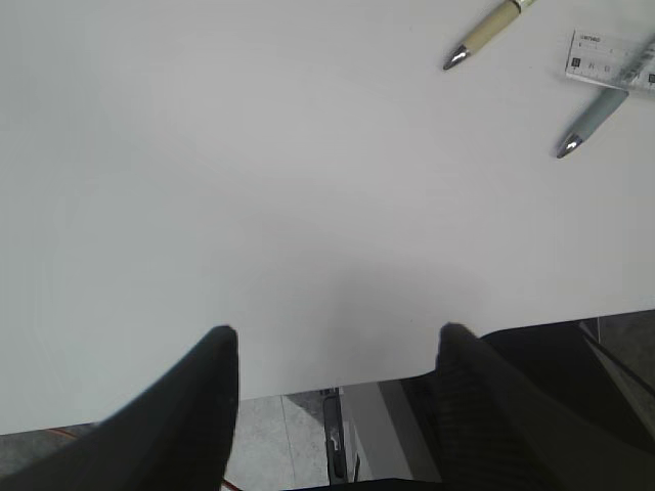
(1) One statement says the cream pen at (x=490, y=34) is right of the image centre; another says it is left. Which should be accepted, the second or the first?
Solution: The first.
(2) If the camera were centred on the grey-blue pen at (x=593, y=123) and should pan to centre the cream pen at (x=490, y=34), which pan direction would be an error, right or left?
Solution: Right.
(3) If a rail moved the gripper sideways until it reached the grey-blue pen at (x=593, y=123), would it carry the gripper right or left in the camera image?
Solution: Right.
